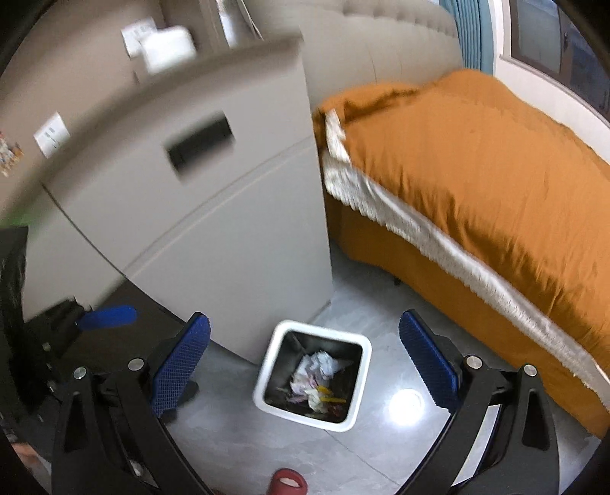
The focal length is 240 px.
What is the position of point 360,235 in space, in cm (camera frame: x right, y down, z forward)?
(16.1, -4.2, 64.8)

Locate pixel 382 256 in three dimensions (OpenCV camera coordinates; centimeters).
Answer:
(22.9, 1.9, 65.2)

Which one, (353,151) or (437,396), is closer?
(437,396)

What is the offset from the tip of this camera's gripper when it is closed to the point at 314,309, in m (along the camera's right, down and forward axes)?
(0.031, 0.141, 0.557)

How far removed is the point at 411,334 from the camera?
0.314 feet

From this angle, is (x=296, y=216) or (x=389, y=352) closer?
(x=296, y=216)

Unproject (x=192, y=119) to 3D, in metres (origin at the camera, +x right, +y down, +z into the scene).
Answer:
(-0.112, -0.132, 0.190)

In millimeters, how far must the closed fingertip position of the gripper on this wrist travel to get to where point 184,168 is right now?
198

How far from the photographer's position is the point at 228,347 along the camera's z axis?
0.462 metres

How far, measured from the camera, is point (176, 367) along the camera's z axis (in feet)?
0.242

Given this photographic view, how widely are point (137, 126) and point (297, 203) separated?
0.904 ft

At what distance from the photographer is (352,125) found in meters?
0.531

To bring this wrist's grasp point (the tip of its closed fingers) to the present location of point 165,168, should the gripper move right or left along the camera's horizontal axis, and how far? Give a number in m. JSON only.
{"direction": "left", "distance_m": 0.142}

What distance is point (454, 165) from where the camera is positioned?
40.5 cm

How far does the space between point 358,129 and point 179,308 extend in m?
0.547

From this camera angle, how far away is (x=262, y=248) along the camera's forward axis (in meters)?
0.381

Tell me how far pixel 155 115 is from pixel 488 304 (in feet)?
2.156

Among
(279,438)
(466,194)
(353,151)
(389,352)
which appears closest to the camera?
(466,194)

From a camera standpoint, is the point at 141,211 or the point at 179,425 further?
the point at 179,425

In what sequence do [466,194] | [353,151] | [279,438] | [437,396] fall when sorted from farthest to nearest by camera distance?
1. [279,438]
2. [353,151]
3. [466,194]
4. [437,396]

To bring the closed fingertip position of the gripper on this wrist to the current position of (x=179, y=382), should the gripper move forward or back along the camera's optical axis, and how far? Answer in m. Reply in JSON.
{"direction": "back", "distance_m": 0.055}

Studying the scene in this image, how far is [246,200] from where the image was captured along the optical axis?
30.5 cm

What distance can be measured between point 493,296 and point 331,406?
49.3 centimetres

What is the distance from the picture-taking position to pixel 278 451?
51.6 cm

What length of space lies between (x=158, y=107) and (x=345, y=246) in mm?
679

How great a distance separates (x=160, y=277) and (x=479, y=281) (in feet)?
1.810

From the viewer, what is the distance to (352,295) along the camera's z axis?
819 mm
